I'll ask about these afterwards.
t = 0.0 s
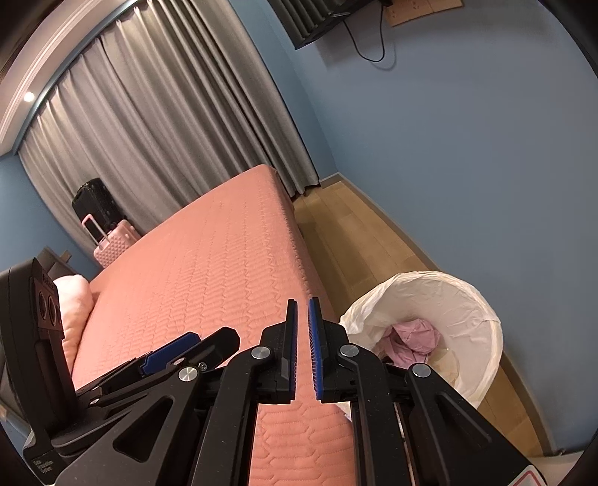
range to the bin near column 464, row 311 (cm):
30.3
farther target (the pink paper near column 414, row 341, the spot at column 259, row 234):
spot at column 259, row 234
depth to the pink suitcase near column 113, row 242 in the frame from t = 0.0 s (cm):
143.8
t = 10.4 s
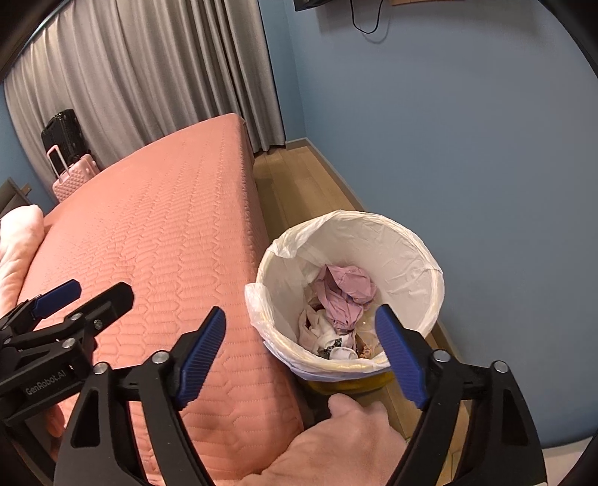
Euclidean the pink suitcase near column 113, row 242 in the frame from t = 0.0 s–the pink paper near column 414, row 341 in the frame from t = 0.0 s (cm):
204.6
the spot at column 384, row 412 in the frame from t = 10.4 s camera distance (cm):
22.9
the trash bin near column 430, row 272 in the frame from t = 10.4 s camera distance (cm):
28.5
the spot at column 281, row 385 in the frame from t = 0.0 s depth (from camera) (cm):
7.0
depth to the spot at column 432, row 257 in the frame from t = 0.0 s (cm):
86.2
